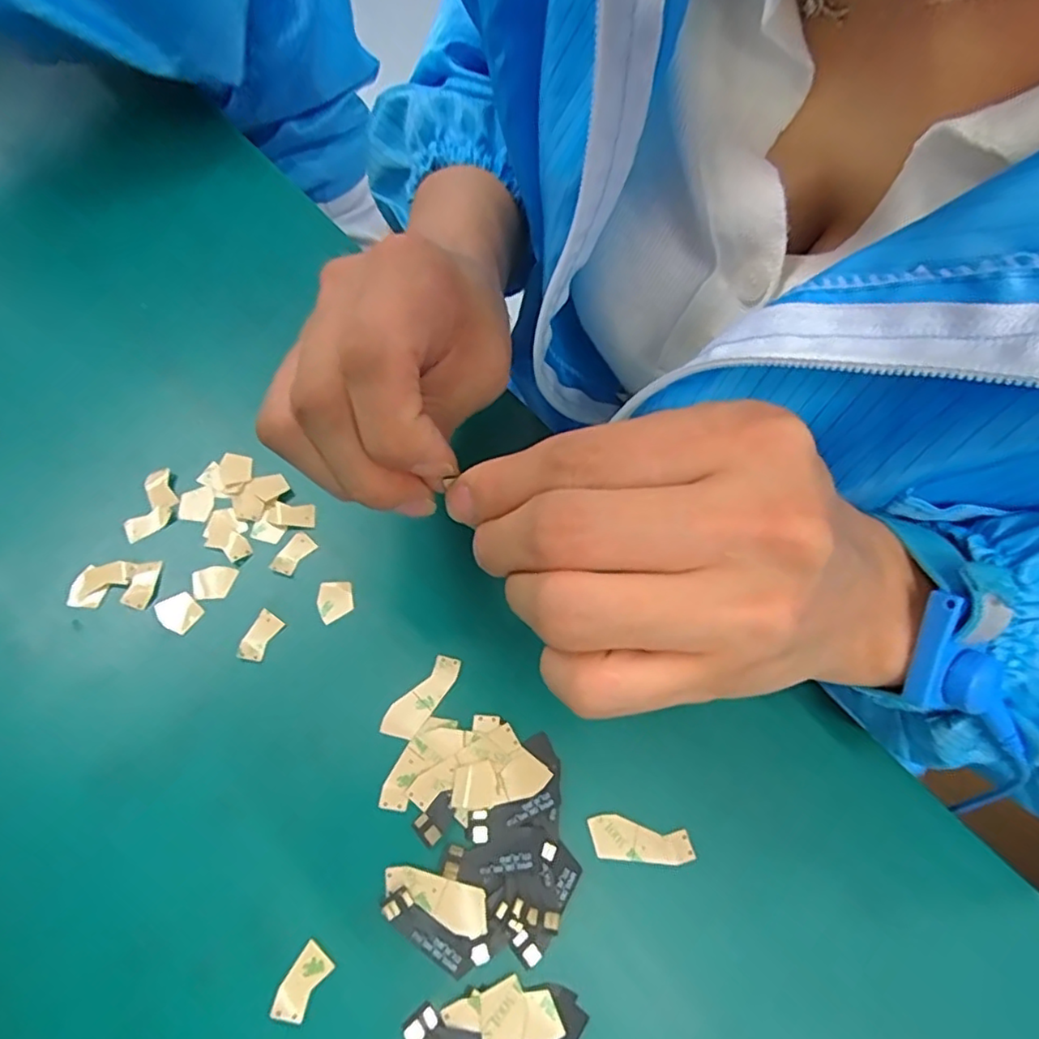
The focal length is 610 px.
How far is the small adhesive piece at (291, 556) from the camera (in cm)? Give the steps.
Edges: (309, 534), (273, 571)
Real size: about 2.2 cm
Size in the image = sqrt((309 - 273)^2 + (571 - 534)^2) = 52 px
Distance from the camera = focal length * real size / size in the image = 610 * 2.2 / 52 = 25.8 cm
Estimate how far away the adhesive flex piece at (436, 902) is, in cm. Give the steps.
Edges: (384, 885), (486, 917)
Real size: about 3.6 cm
Size in the image = sqrt((486 - 384)^2 + (917 - 885)^2) = 107 px
Distance from the camera = focal length * real size / size in the image = 610 * 3.6 / 107 = 20.5 cm
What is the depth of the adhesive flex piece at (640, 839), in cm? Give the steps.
Edges: (590, 835), (692, 845)
Real size: about 3.7 cm
Size in the image = sqrt((692 - 590)^2 + (845 - 835)^2) = 102 px
Distance from the camera = focal length * real size / size in the image = 610 * 3.7 / 102 = 22.1 cm
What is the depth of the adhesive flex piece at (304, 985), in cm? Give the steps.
Edges: (320, 947), (276, 1021)
Real size: about 2.8 cm
Size in the image = sqrt((320 - 276)^2 + (1021 - 947)^2) = 86 px
Distance from the camera = focal length * real size / size in the image = 610 * 2.8 / 86 = 19.9 cm
